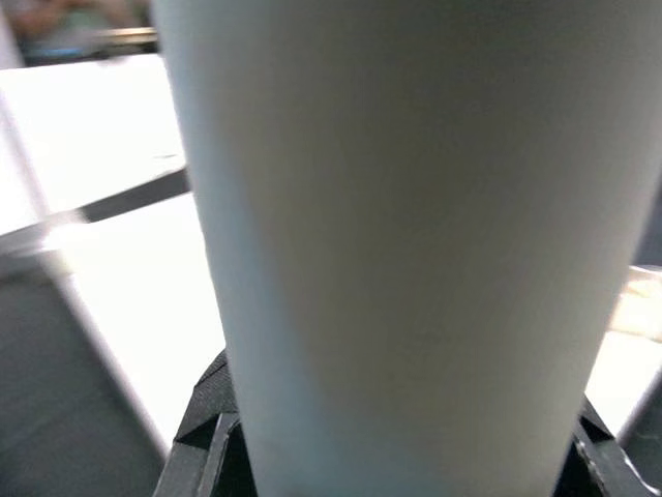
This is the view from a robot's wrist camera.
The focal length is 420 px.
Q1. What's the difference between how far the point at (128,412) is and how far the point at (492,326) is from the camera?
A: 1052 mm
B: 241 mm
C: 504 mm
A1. B

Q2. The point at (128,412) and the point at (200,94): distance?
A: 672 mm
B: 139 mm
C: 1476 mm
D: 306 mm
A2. D

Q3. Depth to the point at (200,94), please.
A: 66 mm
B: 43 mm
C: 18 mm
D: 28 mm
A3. B

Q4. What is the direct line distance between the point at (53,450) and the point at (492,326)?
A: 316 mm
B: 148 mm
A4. A

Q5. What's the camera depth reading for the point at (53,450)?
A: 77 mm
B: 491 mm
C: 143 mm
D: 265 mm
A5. D

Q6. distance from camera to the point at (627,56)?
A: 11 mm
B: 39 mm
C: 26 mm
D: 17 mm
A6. B

